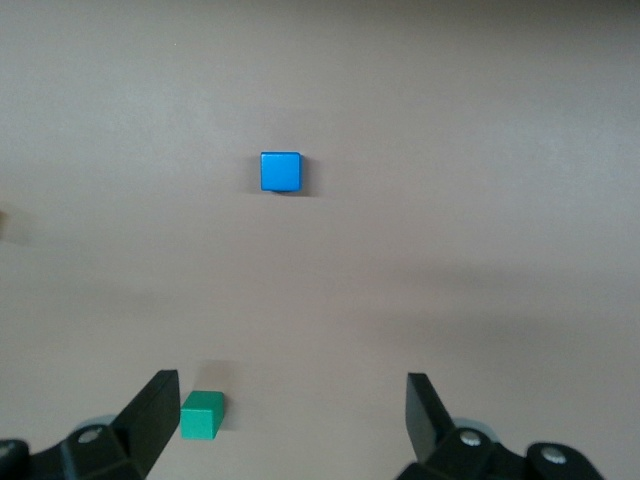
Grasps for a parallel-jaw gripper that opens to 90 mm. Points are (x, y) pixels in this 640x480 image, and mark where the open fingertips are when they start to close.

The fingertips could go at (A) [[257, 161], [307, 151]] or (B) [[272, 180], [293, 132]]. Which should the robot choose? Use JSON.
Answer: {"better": "A", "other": "finger_hits_object"}

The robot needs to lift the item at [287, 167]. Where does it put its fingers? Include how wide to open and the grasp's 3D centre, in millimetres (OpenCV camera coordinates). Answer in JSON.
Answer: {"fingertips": [[258, 172], [310, 172]], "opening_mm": 72, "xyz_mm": [-53, -96, 533]}

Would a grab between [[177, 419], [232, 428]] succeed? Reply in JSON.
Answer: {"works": true}

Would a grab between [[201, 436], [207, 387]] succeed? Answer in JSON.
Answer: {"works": true}

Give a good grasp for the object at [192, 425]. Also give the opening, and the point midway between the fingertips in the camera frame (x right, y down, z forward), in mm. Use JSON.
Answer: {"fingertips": [[184, 411], [226, 413]], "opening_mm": 66, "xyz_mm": [-179, 262, 590]}

